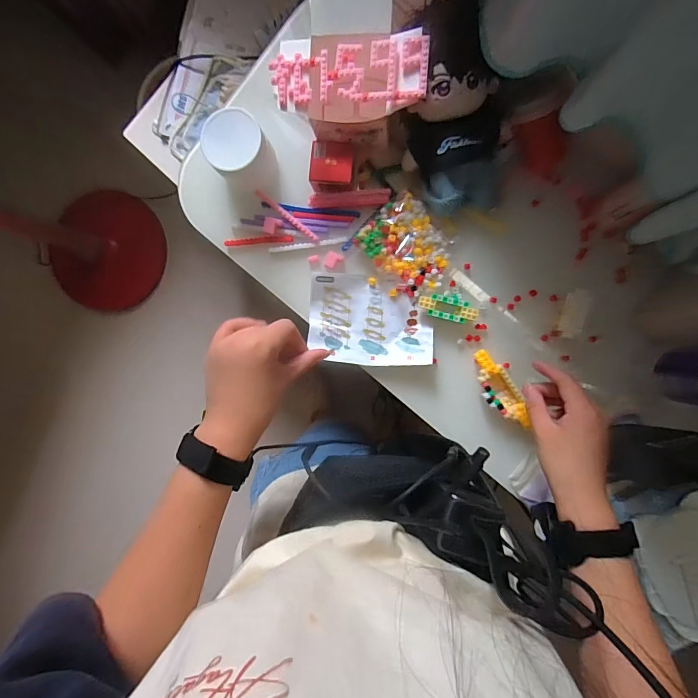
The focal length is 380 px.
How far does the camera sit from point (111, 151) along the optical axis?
167.3 cm

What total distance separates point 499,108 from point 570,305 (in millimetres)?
245

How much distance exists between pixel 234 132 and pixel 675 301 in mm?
545

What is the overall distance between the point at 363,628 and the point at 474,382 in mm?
364

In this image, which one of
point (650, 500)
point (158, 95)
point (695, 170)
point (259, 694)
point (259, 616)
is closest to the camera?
point (259, 694)

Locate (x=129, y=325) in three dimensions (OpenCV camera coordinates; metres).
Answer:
(-0.816, -0.087, 1.433)

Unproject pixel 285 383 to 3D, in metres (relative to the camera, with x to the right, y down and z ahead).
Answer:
(-0.057, 0.030, 0.344)

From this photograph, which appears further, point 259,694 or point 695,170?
point 695,170

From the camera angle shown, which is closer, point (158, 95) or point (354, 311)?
point (354, 311)

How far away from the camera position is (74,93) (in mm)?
1514

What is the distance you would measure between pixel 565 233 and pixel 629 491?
320mm

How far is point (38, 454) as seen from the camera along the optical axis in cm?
159.4

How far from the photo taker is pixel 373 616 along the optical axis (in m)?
0.217

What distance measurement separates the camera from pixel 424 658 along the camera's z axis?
0.639 feet

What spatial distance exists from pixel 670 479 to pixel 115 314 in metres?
1.581

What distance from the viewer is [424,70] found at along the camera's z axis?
405 mm

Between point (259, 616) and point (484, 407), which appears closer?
point (259, 616)

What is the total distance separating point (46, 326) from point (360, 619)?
1663 millimetres

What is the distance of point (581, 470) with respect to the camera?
1.193ft

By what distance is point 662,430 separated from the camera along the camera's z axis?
0.401 meters

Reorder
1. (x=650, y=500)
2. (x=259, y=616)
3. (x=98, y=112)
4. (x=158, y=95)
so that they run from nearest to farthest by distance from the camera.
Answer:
(x=259, y=616) → (x=650, y=500) → (x=158, y=95) → (x=98, y=112)

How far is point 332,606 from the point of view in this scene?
0.721ft

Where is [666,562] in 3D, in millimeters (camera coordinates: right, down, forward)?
(369, 248, 447)
